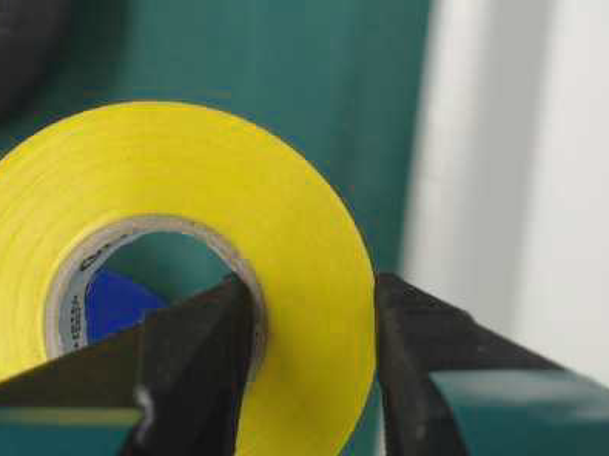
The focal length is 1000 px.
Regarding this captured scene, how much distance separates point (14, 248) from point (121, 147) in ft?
0.069

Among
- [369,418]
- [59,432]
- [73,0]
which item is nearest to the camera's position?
[59,432]

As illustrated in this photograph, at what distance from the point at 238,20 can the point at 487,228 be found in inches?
3.25

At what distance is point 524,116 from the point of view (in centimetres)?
26.2

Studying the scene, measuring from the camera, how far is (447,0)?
0.261m

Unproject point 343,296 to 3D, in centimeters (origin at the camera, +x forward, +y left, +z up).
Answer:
(14.7, -0.6, -1.0)

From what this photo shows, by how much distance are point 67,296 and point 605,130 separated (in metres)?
0.168

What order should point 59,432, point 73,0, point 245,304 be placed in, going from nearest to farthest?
point 59,432 < point 245,304 < point 73,0

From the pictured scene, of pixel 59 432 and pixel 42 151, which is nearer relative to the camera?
pixel 59 432

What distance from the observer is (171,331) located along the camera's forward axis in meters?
0.120

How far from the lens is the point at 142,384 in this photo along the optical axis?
3.91 inches

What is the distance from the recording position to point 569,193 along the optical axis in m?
0.263

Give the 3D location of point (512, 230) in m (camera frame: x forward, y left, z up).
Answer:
(0.260, -0.054, -0.001)

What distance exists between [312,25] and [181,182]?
0.390 ft

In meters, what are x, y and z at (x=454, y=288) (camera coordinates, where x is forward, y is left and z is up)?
(0.256, -0.038, -0.016)

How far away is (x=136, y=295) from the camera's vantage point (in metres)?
0.230

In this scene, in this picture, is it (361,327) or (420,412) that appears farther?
(361,327)

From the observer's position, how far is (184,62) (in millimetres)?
252

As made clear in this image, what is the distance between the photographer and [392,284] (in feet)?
0.487

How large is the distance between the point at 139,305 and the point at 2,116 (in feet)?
0.174

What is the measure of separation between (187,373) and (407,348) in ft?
0.090

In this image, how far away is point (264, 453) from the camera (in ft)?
0.474
